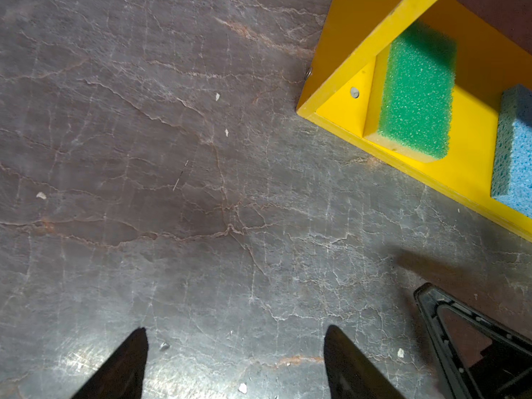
<question>How far off is the green sponge seen at (416, 64) from the fingertips in each gripper direction? Use centimeters. Answer in JSON. Use signs: + is right and down and forward.</question>
<answer>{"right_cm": 15.9, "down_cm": -9.3, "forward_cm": 17.9}</answer>
<question>What's the approach-axis offset to the light blue foam sponge seen at (522, 115) from the fingertips? Use centimeters. Answer in JSON.</question>
<answer>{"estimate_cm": 19.6}</answer>
<question>Which direction and how far sideways to align the fingertips with the light blue foam sponge seen at (522, 115)? Use centimeters. Answer in JSON. Use signs: + is right.</question>
<answer>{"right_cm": 29.3}</answer>
